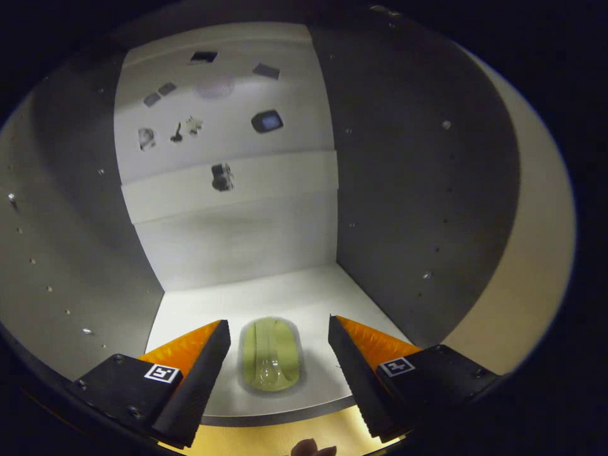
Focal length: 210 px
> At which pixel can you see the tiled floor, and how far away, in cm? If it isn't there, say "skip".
skip
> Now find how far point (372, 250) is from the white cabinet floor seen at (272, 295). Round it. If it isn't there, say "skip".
17cm
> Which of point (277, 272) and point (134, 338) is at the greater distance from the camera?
point (277, 272)
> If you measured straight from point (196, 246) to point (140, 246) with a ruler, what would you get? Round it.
10cm
